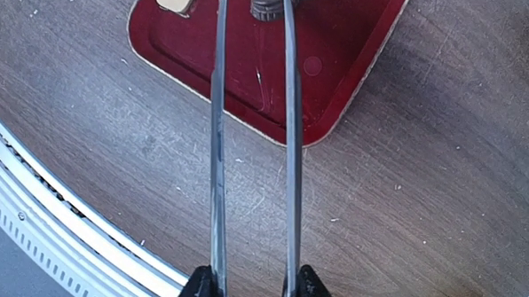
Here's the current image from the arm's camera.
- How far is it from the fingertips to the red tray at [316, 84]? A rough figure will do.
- 0.15 m
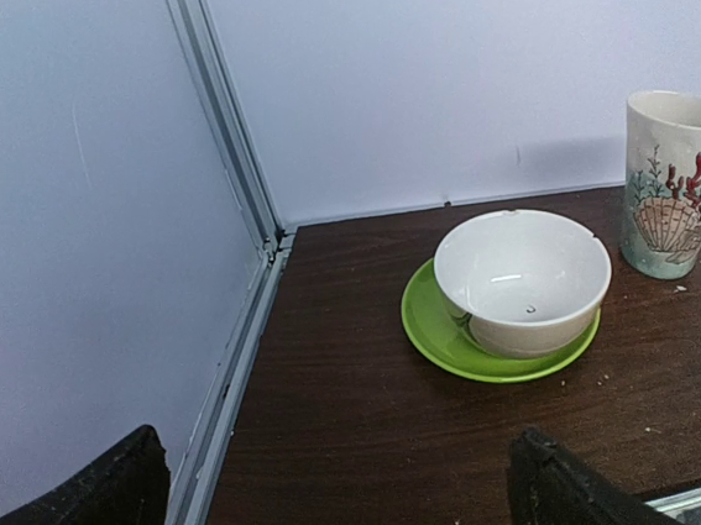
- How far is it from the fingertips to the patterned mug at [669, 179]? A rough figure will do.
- 0.29 m
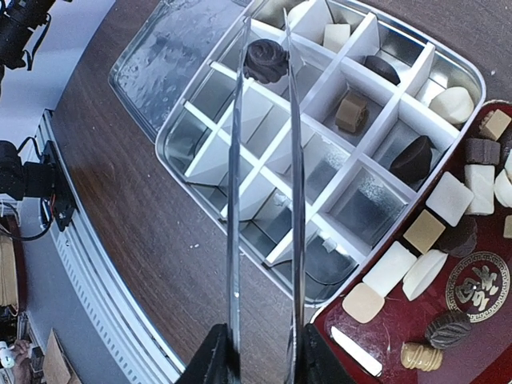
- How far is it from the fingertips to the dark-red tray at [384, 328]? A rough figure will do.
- 0.13 m
